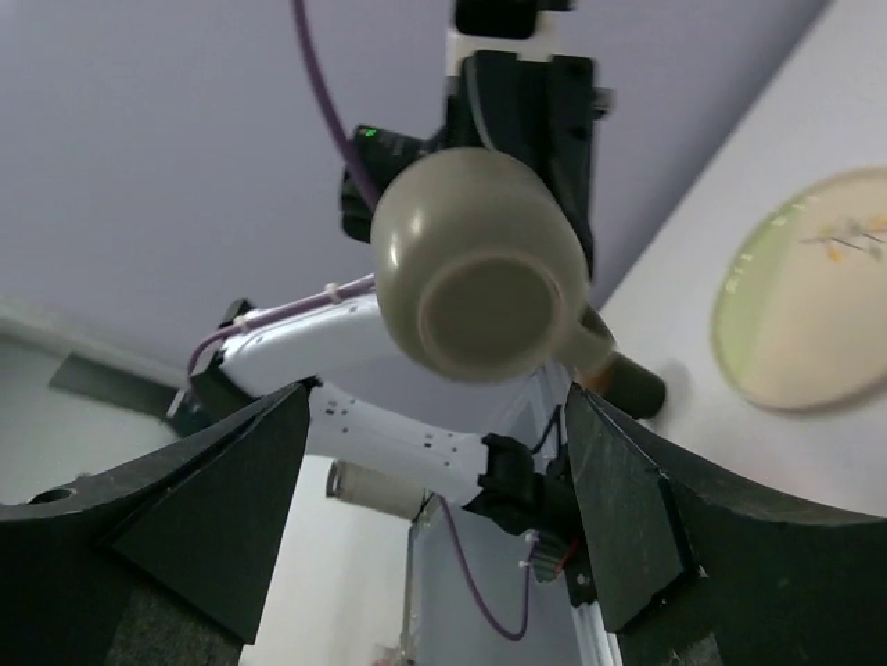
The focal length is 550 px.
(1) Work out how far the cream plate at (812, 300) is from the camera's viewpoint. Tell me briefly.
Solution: Estimated at 44.7 cm.
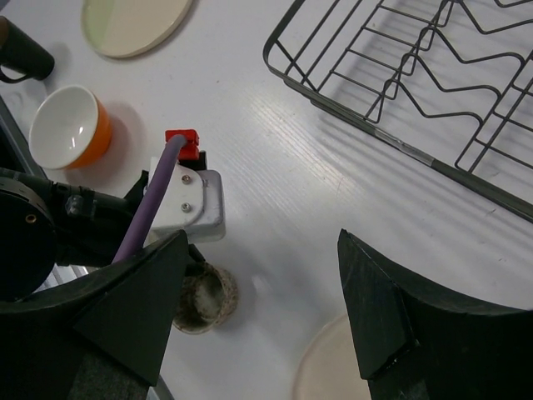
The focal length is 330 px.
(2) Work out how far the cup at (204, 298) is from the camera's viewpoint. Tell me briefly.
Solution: Estimated at 36.0 cm.
